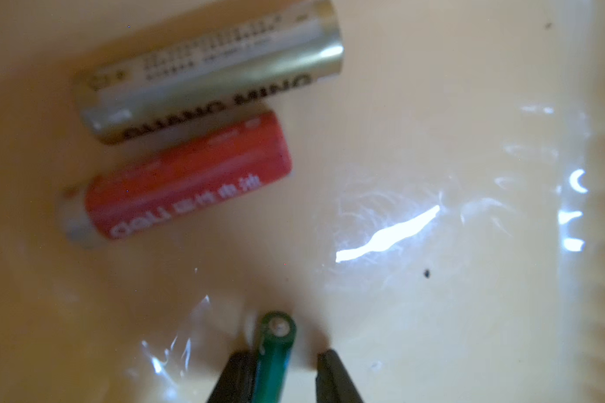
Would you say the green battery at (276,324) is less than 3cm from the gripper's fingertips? yep
